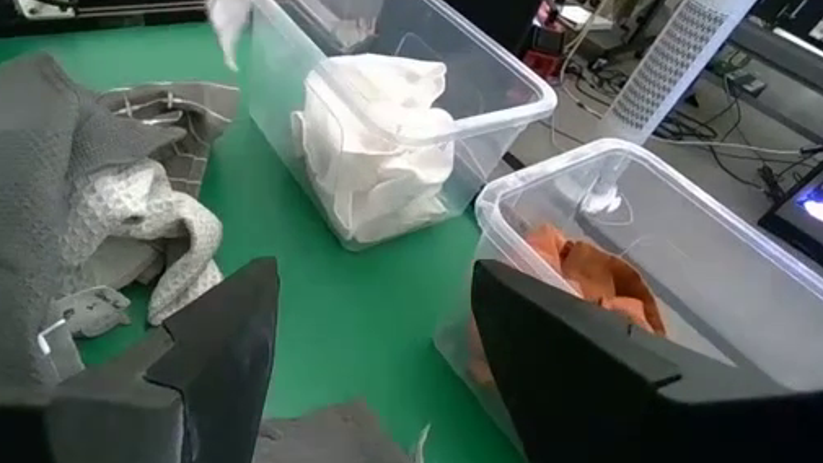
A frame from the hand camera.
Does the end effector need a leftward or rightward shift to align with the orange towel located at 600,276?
right
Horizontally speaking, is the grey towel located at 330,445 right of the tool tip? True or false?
false
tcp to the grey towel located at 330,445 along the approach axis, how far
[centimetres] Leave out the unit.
14.0
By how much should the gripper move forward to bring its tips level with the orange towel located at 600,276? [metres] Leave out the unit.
0.256
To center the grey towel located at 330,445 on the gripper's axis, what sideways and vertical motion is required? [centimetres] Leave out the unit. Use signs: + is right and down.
(-1.3, 19.4)
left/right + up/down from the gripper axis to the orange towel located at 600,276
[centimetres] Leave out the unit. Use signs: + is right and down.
(19.2, 14.7)
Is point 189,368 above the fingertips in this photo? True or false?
false
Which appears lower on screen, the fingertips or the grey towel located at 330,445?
the grey towel located at 330,445
